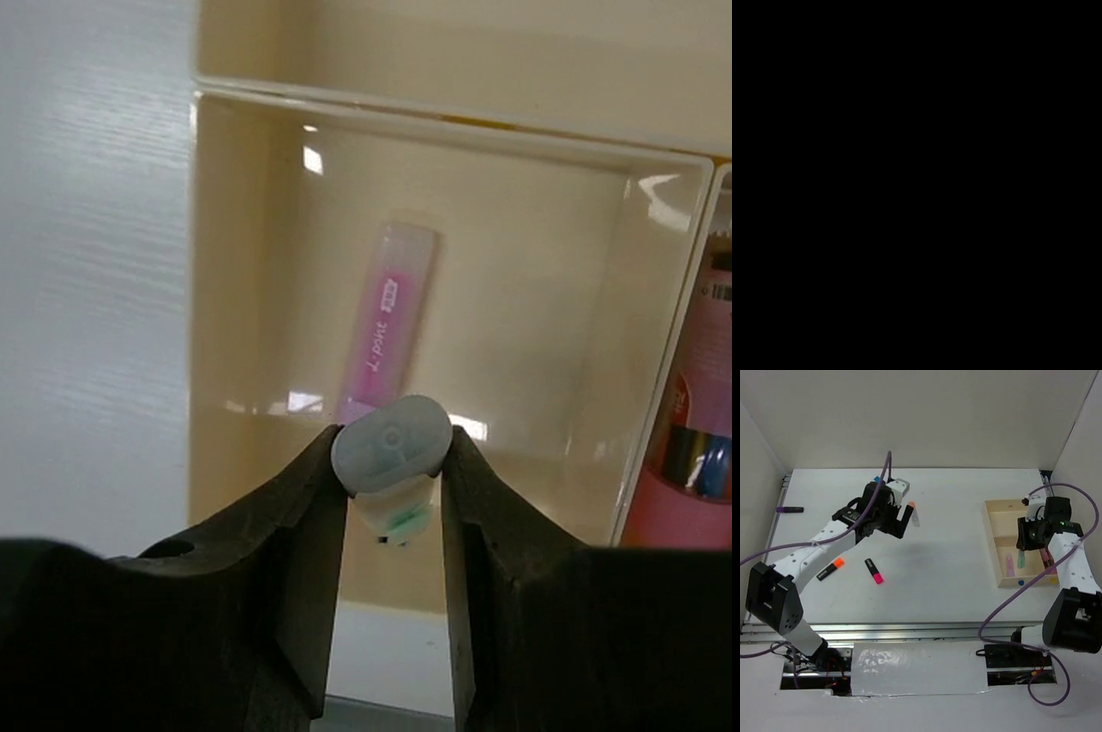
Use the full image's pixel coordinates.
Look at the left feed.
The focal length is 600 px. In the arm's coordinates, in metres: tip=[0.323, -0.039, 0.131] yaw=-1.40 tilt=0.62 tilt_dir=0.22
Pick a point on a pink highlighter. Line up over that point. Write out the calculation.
Pink highlighter: pixel (386, 320)
Going straight down, the gripper lands at: (394, 438)
Gap right in the image ~ -0.012 m
Gap up in the image ~ 0.009 m
Image right, in the arm's axes = (cos(yaw), sin(yaw)) = (cos(-1.40), sin(-1.40)) = (0.170, -0.985)
Image up, in the arm's axes = (-sin(yaw), cos(yaw)) = (0.985, 0.170)
Move = gap right * image right + gap up * image up = -0.012 * (0.170, -0.985) + 0.009 * (0.985, 0.170) = (0.007, 0.013) m
Target = tip + move = (0.323, -0.039) + (0.007, 0.013) = (0.330, -0.026) m
Length of the move = sqrt(0.007**2 + 0.013**2) = 0.015 m
Lined up already (within 0.02 m)? 0.015 < 0.02, so yes
